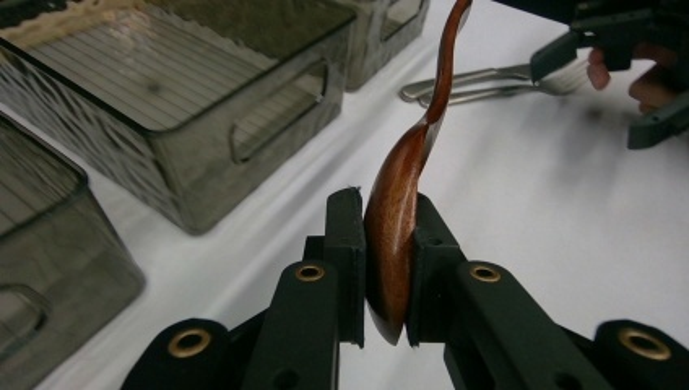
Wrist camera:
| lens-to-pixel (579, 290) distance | 8.1 inches. |
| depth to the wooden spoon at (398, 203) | 3.3 inches. |
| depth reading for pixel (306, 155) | 9.7 inches. |
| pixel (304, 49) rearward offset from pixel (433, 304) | 4.4 inches. |
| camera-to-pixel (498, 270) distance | 2.8 inches. |
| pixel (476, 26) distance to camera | 15.8 inches. |
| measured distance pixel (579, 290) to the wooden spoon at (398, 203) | 7.2 inches. |
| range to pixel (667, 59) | 9.9 inches. |
